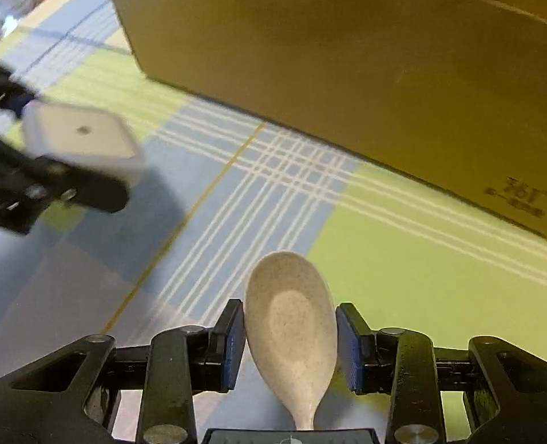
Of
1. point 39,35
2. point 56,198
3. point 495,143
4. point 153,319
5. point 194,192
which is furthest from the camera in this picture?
point 39,35

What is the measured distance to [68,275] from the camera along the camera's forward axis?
0.795 ft

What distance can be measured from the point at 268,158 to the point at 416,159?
95 mm

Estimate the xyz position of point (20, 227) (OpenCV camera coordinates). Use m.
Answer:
(-0.098, 0.003, 0.145)

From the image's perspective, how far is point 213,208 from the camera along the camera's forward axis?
10.19 inches

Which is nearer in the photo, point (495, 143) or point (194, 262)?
point (495, 143)

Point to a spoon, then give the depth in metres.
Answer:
(292, 340), 0.133 metres

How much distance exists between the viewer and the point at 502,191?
0.698 ft

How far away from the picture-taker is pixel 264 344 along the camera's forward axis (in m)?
0.13

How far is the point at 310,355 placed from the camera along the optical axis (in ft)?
0.43

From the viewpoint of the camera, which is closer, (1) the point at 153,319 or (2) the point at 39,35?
(1) the point at 153,319

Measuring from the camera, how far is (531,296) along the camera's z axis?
7.97 inches

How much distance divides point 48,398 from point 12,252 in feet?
0.79

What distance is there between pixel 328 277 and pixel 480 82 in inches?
4.92

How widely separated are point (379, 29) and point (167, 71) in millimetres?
191

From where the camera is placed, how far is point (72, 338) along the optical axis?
0.22 meters

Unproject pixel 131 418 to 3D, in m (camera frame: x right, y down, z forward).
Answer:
(-0.070, 0.097, 0.187)

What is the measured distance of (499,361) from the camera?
0.08 meters
